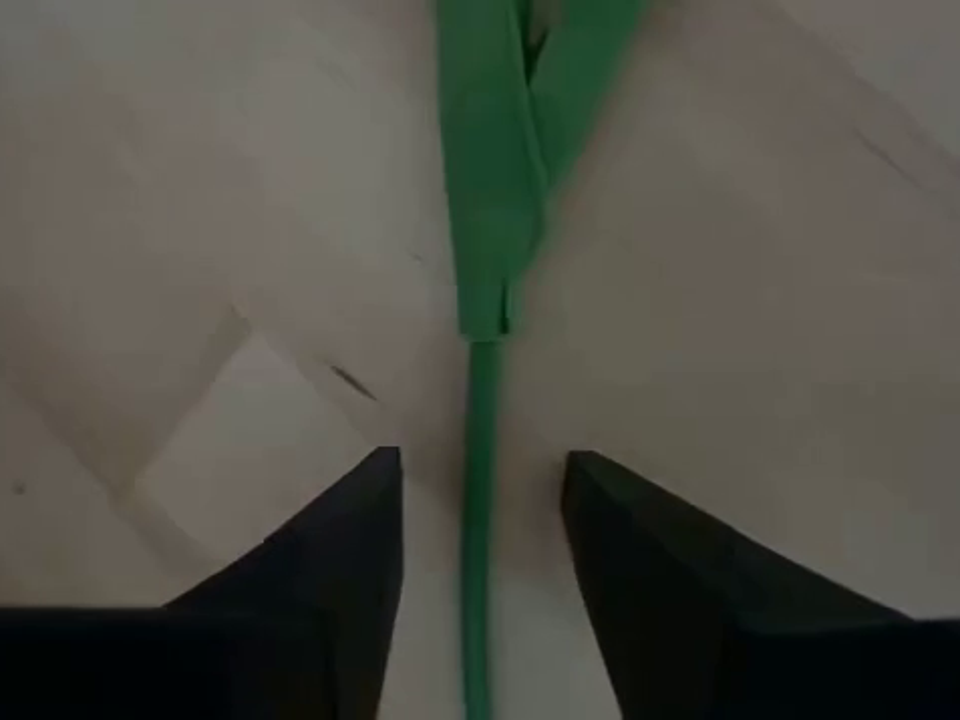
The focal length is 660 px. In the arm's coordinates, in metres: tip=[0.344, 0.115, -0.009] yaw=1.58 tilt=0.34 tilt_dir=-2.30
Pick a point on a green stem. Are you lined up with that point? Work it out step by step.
Green stem: at (486, 350)
Going straight down, the gripper lands at: (493, 471)
Gap right in the image ≈ -0.002 m
Gap up in the image ≈ 0.020 m
Image right, in the arm's axes = (cos(yaw), sin(yaw)) = (cos(1.58), sin(1.58)) = (-0.009, 1.000)
Image up, in the arm's axes = (-sin(yaw), cos(yaw)) = (-1.000, -0.009)
Move = gap right × image right + gap up × image up = -0.002 × (-0.009, 1.000) + 0.020 × (-1.000, -0.009) = (-0.020, -0.002) m
Target = tip + move = (0.344, 0.115) + (-0.020, -0.002) = (0.324, 0.113) m
Distance to move = √((-0.020)² + (-0.002)²) = 0.02010 m
Lined up (within 0.02 m)? 0.02010 ≥ 0.02, so no
